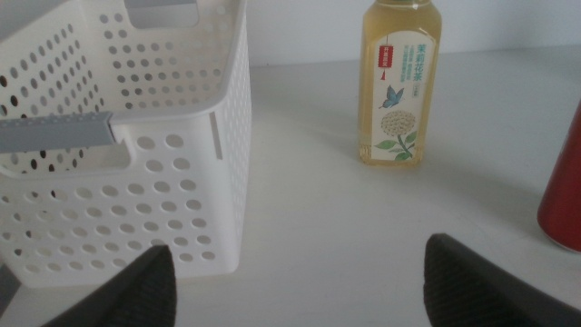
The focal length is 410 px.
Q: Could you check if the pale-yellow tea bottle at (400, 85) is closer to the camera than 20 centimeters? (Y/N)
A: N
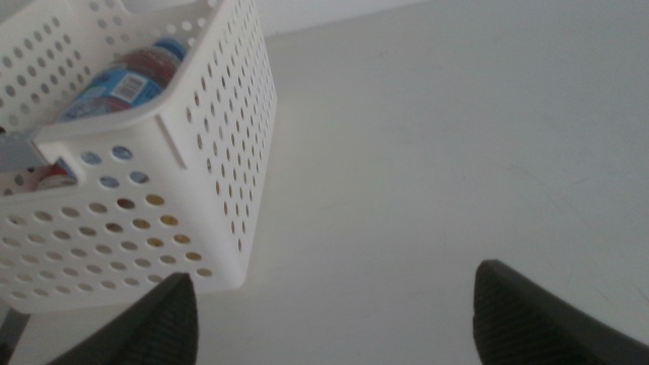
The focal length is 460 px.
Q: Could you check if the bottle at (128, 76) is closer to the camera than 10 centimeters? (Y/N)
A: N
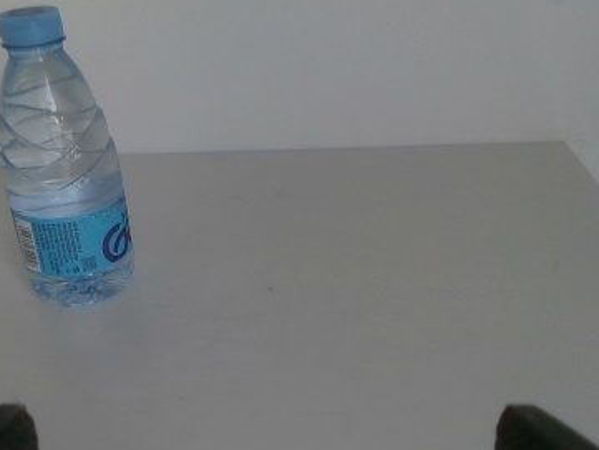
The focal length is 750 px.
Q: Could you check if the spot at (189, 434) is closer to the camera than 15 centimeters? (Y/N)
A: N
